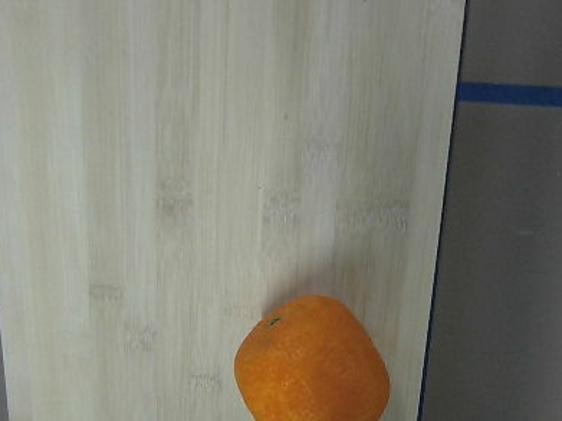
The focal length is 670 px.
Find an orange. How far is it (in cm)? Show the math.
Location: (311, 369)
Opposite edges: (251, 414), (371, 340)
Size in the image = sqrt((371 - 251)**2 + (414 - 340)**2) = 141 px
Physical size ~ 6.7 cm
Distance = focal length * physical size / size in the image = 670 * 6.7 / 141 = 31.8 cm
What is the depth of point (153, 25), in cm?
32.7
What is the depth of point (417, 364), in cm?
37.2
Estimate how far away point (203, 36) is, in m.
0.327
